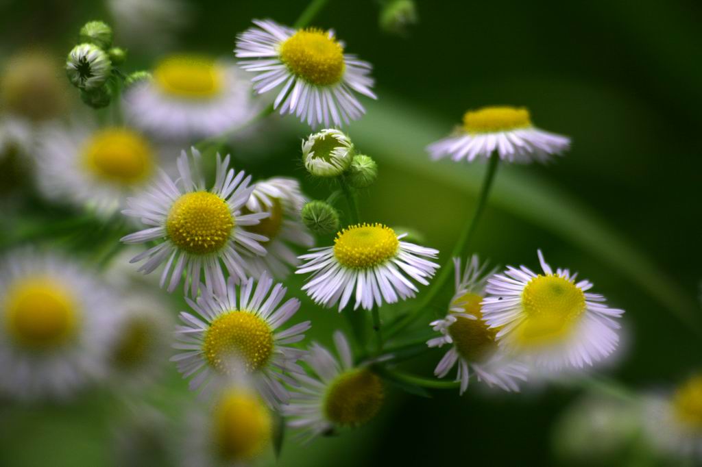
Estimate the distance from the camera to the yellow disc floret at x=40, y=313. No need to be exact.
Approximately 0.11 m
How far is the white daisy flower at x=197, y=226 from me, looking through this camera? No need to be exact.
Approximately 0.12 m
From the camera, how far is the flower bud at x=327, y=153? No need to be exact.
Approximately 0.12 m
